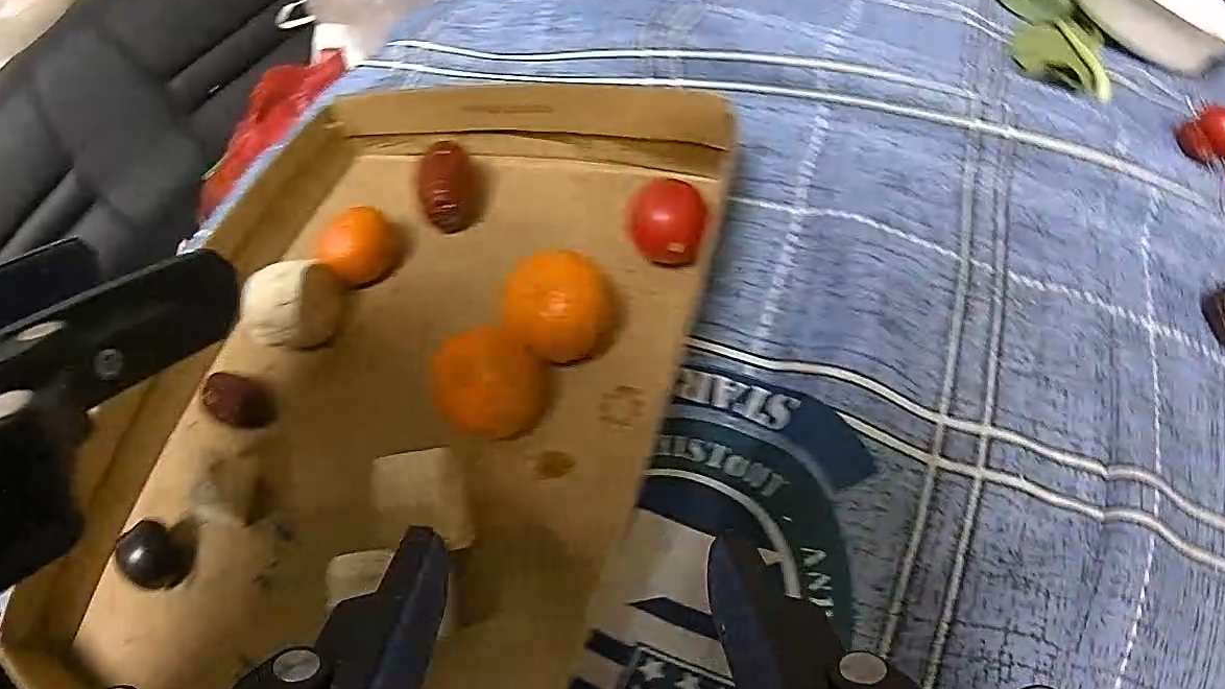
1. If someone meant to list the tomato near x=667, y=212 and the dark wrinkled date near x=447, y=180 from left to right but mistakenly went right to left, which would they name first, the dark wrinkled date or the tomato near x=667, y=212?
The tomato
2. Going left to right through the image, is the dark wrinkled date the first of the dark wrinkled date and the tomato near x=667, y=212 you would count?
Yes
